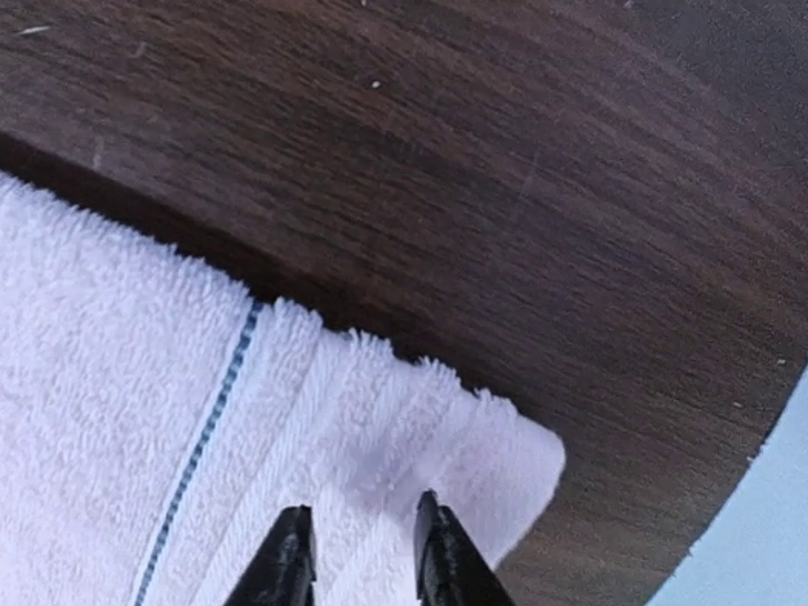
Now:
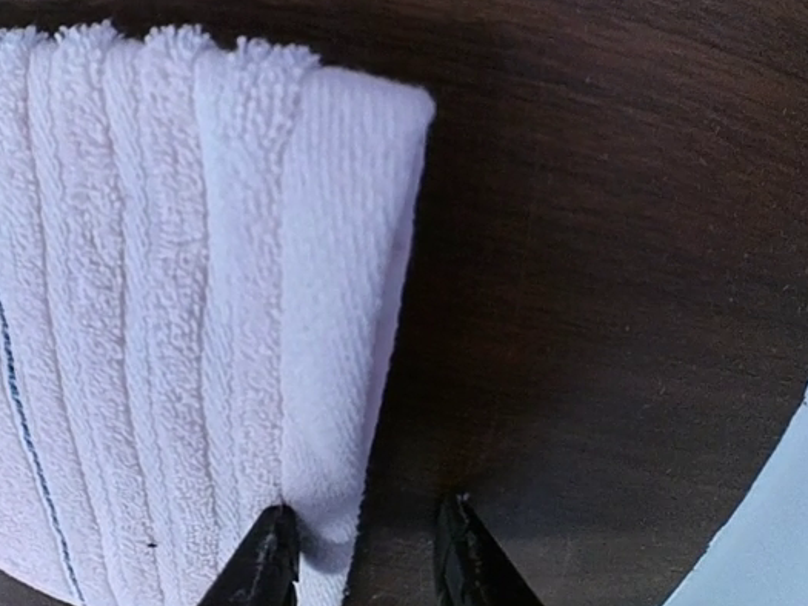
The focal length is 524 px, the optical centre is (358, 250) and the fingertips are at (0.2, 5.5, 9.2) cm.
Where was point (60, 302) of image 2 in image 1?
[257, 499]
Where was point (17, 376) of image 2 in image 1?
[171, 534]
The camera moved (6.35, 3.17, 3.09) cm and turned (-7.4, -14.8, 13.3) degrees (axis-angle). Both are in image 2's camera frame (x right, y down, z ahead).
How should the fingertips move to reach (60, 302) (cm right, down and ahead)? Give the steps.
Same point in image 1: (257, 499)
Lens distortion: too large to triangulate
Depth ≈ 7.7 cm
Right of the camera ≈ -5.0 cm
Down from the camera ≈ 0.9 cm
From the fingertips = (right, down, depth) − fingertips = (-5.0, 0.9, 7.7) − (0.2, 5.5, 9.2) = (-5.2, -4.6, -1.5) cm
Is that point where the fingertips would close? no
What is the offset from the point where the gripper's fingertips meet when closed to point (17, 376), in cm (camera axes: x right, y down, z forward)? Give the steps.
Same point in image 1: (171, 534)
Lens distortion: too large to triangulate
Depth ≈ 8.5 cm
Right of the camera ≈ -6.7 cm
Down from the camera ≈ 2.4 cm
From the fingertips = (right, down, depth) − fingertips = (-6.7, 2.4, 8.5) − (0.2, 5.5, 9.2) = (-6.9, -3.1, -0.7) cm
Is that point where the fingertips would close? no
